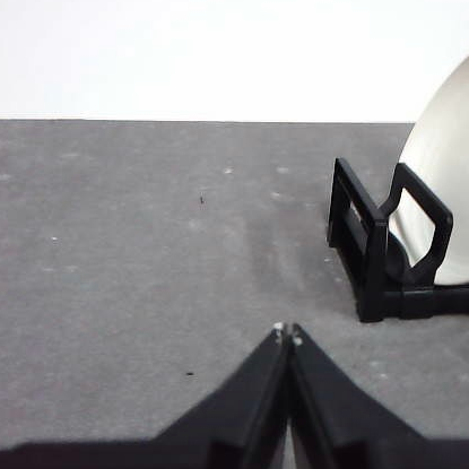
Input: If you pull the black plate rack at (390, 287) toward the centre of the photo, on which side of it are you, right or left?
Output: left
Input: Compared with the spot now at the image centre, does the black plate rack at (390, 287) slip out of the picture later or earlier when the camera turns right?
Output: later
